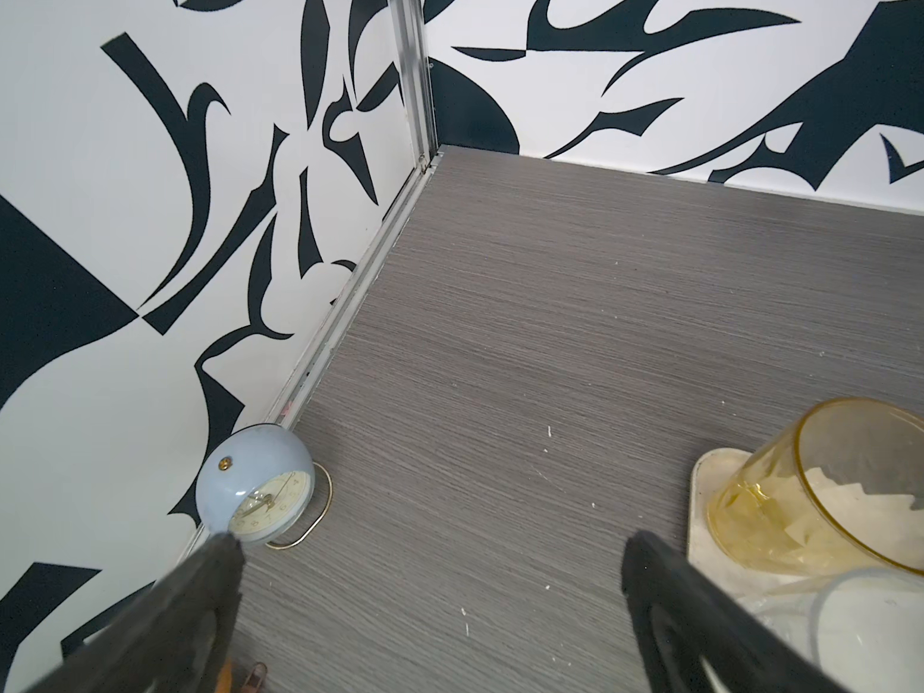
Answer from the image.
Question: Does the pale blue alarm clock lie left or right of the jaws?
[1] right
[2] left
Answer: 2

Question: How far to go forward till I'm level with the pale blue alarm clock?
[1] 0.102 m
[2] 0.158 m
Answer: 2

